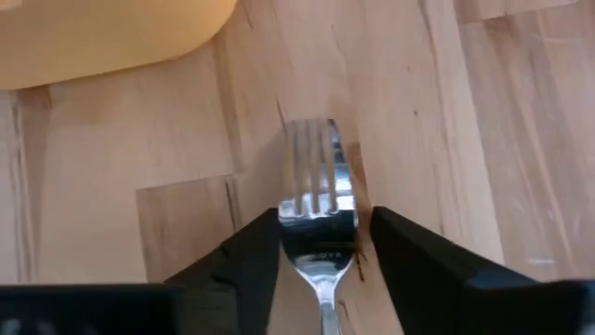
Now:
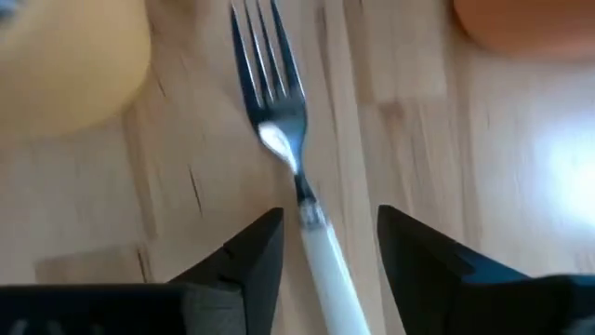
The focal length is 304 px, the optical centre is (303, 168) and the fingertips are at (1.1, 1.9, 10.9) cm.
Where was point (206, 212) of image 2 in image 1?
[293, 141]
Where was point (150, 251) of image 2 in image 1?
[237, 181]
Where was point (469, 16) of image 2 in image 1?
out of view
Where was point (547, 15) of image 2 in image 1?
out of view
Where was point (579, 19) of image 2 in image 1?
out of view
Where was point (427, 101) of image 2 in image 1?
[547, 11]
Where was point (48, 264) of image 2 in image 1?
[148, 193]
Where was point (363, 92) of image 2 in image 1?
[466, 13]
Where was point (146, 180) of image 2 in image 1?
[234, 110]
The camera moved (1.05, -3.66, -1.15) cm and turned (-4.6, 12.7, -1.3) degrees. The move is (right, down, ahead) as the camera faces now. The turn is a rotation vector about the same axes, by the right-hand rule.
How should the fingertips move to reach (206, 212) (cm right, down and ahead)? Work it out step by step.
Match in image 1: (293, 141)
Lens distortion: small
Without the rotation = (293, 141) rotated by (4.6, -12.7, 1.3) degrees = (224, 114)
Parallax in y = 114 - 212 = -98 px
Pixels from centre = 114 - 168 = -54 px
Depth = (focal length * move down - pixels from centre * move ahead) / parallax = (304 * (-3.66) - (-54) * (-1.15)) / (-98) = (-1112.64 - 62.1) / (-98) = -1174.74 / (-98) = 12.0 cm
Right of the camera = (x - centre x) * depth / focal length = (206 - 303) * 12.0 / 304 = -3.8 cm
Down from the camera = (y - centre y) * depth / focal length = (212 - 168) * 12.0 / 304 = 1.7 cm
From the fingertips = (right, down, depth) - fingertips = (-3.8, 1.7, 12.0) - (1.1, 1.9, 10.9) = (-4.9, -0.2, 1.1) cm
Would closing now pinch that exact spot? maybe
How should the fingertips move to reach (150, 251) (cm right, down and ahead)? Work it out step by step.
Match in image 1: (237, 181)
Lens distortion: small
Without the rotation = (237, 181) rotated by (4.6, -12.7, 1.3) degrees = (162, 154)
Parallax in y = 154 - 251 = -97 px
Pixels from centre = 154 - 168 = -14 px
Depth = (focal length * move down - pixels from centre * move ahead) / parallax = (304 * (-3.66) - (-14) * (-1.15)) / (-97) = (-1112.64 - 16.1) / (-97) = -1128.74 / (-97) = 11.6 cm
Right of the camera = (x - centre x) * depth / focal length = (150 - 303) * 11.6 / 304 = -5.8 cm
Down from the camera = (y - centre y) * depth / focal length = (251 - 168) * 11.6 / 304 = 3.2 cm
From the fingertips = (right, down, depth) - fingertips = (-5.8, 3.2, 11.6) - (1.1, 1.9, 10.9) = (-6.9, 1.3, 0.7) cm
Would closing now pinch that exact spot? no
